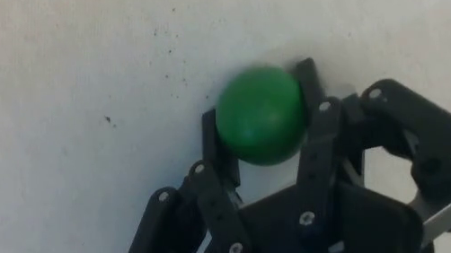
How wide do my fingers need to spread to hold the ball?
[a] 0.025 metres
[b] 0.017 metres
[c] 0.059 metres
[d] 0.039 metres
[d]
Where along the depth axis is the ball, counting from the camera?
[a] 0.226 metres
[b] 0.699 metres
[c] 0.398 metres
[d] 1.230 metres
[a]
